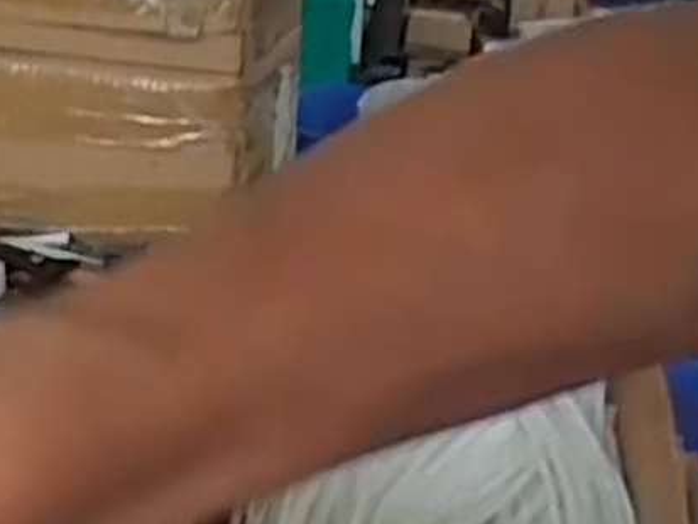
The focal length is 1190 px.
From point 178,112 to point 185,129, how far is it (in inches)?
0.63

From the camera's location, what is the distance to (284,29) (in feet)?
4.064

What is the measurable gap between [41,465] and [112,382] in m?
0.015

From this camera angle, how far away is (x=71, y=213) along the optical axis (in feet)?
3.551

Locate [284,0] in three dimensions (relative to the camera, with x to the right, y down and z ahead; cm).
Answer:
(-6.7, -27.4, 123.9)

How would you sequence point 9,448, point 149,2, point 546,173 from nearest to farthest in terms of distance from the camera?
point 9,448
point 546,173
point 149,2

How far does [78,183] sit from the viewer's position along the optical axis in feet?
3.516

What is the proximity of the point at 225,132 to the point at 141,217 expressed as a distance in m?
0.121

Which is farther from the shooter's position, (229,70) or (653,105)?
(229,70)

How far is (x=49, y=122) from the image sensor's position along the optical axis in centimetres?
105.9

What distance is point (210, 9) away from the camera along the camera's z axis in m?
1.009

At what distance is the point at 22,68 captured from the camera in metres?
1.053

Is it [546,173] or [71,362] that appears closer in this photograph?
[71,362]

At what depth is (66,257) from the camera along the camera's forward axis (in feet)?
3.378

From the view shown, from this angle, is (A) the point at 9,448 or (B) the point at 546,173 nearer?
(A) the point at 9,448

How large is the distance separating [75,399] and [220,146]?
0.886 m

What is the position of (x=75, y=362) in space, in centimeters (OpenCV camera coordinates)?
(-4.0, 1.4, 17.4)

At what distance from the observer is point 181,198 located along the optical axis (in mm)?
1073

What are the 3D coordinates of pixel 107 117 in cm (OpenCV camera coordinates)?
(-21.5, -12.8, 105.6)

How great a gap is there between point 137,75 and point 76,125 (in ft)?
0.243

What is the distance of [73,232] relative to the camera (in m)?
1.069

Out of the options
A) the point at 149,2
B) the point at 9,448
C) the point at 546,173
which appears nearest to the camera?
the point at 9,448

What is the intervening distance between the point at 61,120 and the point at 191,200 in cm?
13.5
